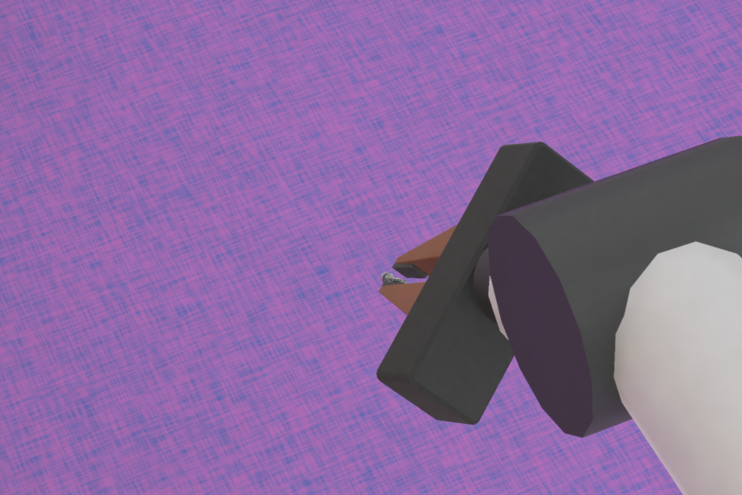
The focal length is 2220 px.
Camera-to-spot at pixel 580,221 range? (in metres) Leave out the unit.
0.86

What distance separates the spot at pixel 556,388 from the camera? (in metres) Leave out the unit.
0.90

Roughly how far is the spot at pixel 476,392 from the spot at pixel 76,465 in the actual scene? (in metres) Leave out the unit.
1.19

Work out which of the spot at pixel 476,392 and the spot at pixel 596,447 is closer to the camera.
spot at pixel 476,392

